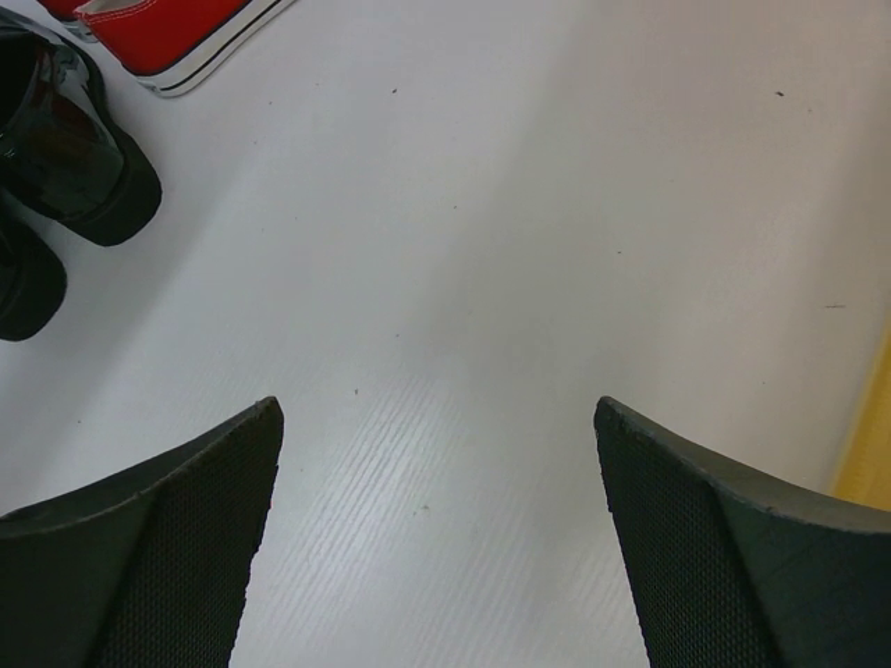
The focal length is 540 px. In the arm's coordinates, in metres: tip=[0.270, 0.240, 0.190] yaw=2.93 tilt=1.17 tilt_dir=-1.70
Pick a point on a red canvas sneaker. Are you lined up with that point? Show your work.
Red canvas sneaker: pixel (171, 42)
Where the gripper would land if it went straight down: (500, 458)
Gap right in the image ≈ -0.229 m
Gap up in the image ≈ 0.308 m
Image right, in the arm's axes = (cos(yaw), sin(yaw)) = (cos(2.93), sin(2.93)) = (-0.978, 0.210)
Image up, in the arm's axes = (-sin(yaw), cos(yaw)) = (-0.210, -0.978)
Move = gap right × image right + gap up × image up = -0.229 × (-0.978, 0.210) + 0.308 × (-0.210, -0.978) = (0.159, -0.349) m
Goal = tip + move = (0.270, 0.240) + (0.159, -0.349) = (0.429, -0.109) m
Length of the move = √(0.159² + (-0.349)²) = 0.384 m
Lined up (within 0.02 m)? 0.384 ≥ 0.02, so no
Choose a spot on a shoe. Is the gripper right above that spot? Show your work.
Shoe: pixel (32, 272)
Where the gripper would land if it went straight down: (500, 458)
Gap right in the image ≈ -0.324 m
Gap up in the image ≈ 0.135 m
Image right, in the arm's axes = (cos(yaw), sin(yaw)) = (cos(2.93), sin(2.93)) = (-0.978, 0.210)
Image up, in the arm's axes = (-sin(yaw), cos(yaw)) = (-0.210, -0.978)
Move = gap right × image right + gap up × image up = -0.324 × (-0.978, 0.210) + 0.135 × (-0.210, -0.978) = (0.289, -0.200) m
Goal = tip + move = (0.270, 0.240) + (0.289, -0.200) = (0.559, 0.040) m
Length of the move = √(0.289² + (-0.200)²) = 0.351 m
Lined up (within 0.02 m)? 0.351 ≥ 0.02, so no
